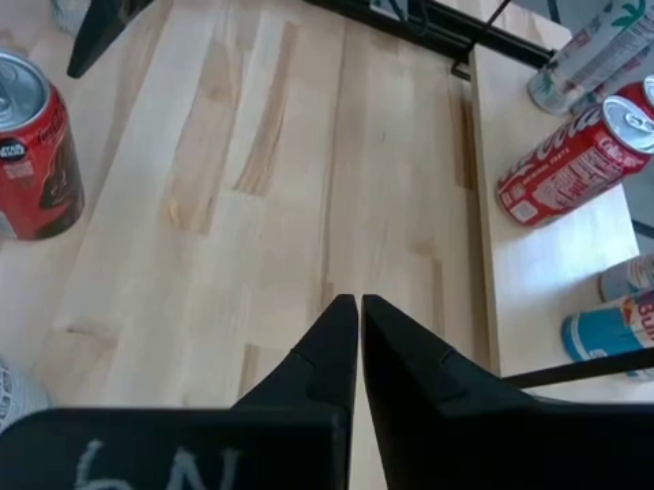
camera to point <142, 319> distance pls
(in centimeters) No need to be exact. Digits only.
32

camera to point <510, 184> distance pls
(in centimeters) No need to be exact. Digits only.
41

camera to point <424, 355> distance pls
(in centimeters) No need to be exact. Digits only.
7

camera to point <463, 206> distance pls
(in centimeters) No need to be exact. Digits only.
47

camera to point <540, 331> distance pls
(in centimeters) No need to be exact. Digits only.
38

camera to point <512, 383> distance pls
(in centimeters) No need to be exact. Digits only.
33

